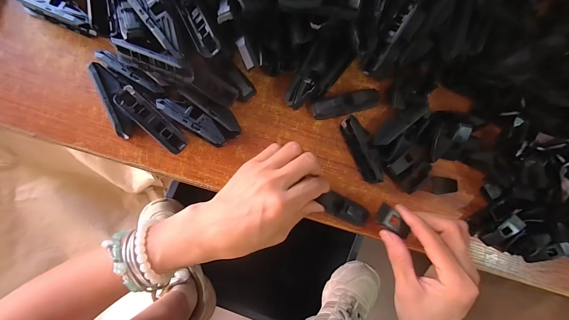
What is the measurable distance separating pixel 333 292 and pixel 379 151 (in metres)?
0.359

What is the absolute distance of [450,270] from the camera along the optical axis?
21.6cm

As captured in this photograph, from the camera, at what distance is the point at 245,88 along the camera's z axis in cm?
26.3

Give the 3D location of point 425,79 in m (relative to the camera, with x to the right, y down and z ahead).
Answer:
(0.145, -0.083, 0.273)

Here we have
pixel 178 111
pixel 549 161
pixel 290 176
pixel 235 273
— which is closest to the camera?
pixel 290 176

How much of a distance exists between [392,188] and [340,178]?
5.9 centimetres

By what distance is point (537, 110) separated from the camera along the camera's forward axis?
0.275 m

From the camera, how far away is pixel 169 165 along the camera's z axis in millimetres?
262

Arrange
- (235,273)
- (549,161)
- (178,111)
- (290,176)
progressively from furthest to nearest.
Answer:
(235,273) > (549,161) > (178,111) > (290,176)

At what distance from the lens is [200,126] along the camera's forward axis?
9.85 inches

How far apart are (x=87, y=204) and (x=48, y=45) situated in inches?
25.04

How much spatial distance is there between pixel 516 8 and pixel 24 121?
507mm

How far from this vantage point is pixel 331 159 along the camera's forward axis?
282 mm

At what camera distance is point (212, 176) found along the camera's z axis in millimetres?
267

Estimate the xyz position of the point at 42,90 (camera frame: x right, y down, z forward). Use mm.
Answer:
(-233, -66, 255)

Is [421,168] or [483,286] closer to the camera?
[421,168]

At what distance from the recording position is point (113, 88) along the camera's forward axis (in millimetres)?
249

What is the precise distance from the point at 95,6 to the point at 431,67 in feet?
1.066

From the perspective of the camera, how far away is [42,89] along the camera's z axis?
0.256 metres

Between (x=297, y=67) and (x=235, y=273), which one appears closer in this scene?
(x=297, y=67)

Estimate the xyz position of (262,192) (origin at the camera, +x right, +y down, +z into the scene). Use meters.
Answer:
(-0.018, 0.026, 0.211)

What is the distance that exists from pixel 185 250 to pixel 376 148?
20.5 cm

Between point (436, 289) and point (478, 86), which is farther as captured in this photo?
point (478, 86)
